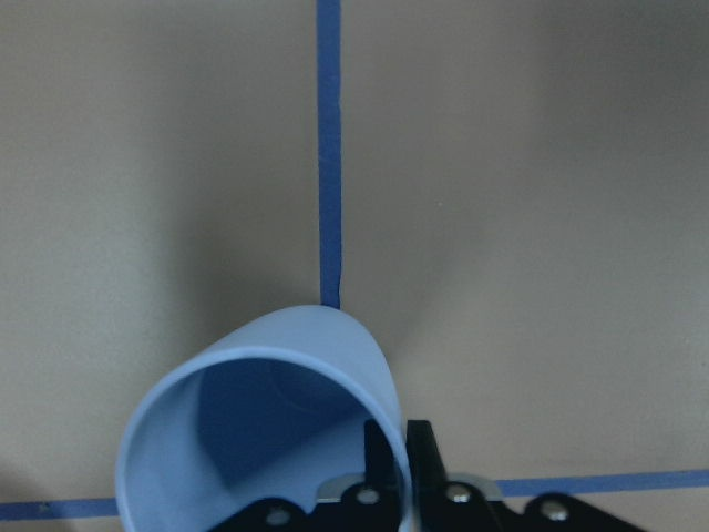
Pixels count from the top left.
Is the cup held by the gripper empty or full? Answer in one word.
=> Empty
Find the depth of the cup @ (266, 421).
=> The cup @ (266, 421) appears at a camera distance of 21.7 cm.
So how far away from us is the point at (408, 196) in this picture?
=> The point at (408, 196) appears at a camera distance of 23.5 cm.
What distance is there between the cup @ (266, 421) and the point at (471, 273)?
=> The cup @ (266, 421) and the point at (471, 273) are 11.5 cm apart.
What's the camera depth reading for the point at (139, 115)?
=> The estimated depth of the point at (139, 115) from the camera is 22.3 cm.
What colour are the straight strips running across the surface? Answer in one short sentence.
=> The strips are blue.
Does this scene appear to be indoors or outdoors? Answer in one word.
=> Indoors
